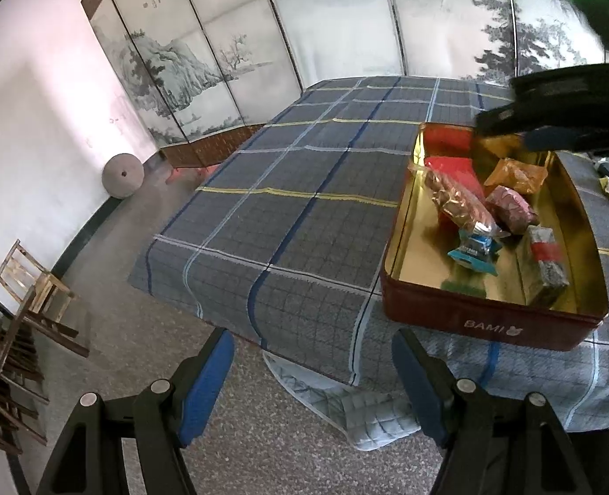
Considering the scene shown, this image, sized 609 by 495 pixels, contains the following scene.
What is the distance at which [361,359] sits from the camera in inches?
7.49

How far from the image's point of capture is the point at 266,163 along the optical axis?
412 millimetres

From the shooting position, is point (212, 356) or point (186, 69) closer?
point (212, 356)

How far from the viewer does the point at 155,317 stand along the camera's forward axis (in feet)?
3.785

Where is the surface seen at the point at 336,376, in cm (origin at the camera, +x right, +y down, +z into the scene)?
(2.8, 11.3, 21.7)

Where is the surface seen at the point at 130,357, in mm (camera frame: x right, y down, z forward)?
(-843, 514, 1024)

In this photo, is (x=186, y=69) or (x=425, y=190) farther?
(x=186, y=69)

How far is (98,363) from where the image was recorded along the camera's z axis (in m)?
1.049

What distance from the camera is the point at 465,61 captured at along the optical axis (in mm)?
756

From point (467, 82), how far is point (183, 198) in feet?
6.160

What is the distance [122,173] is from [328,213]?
9.037 feet

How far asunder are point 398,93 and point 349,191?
14.66 inches

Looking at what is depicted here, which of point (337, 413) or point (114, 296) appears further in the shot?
point (114, 296)

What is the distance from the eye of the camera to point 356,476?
20.72 inches

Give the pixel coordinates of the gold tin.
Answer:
[586,227]

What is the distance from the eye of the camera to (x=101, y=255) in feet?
5.855

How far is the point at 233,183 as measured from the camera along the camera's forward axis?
39.9 cm

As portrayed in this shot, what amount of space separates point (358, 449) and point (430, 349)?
0.605 meters
